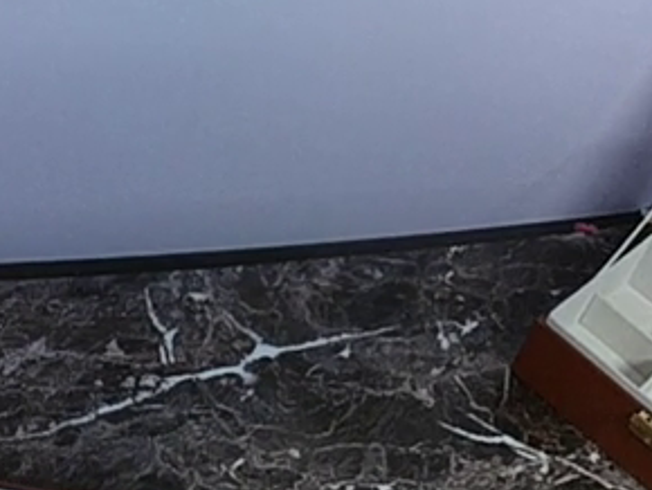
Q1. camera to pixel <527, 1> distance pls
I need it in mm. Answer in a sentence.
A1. The distance from the camera to pixel <527, 1> is 541 mm.

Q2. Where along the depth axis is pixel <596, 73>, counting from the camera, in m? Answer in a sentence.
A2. Measured from the camera, pixel <596, 73> is 0.614 m away.

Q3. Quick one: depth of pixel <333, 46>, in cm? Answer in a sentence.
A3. Pixel <333, 46> lies at roughly 52.1 cm from the camera.

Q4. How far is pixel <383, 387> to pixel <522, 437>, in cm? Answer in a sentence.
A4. The distance from pixel <383, 387> to pixel <522, 437> is 10.4 cm.

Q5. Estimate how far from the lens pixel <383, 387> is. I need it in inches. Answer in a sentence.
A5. The depth of pixel <383, 387> is 21.0 in.

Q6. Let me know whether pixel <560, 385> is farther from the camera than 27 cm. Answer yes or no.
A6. yes

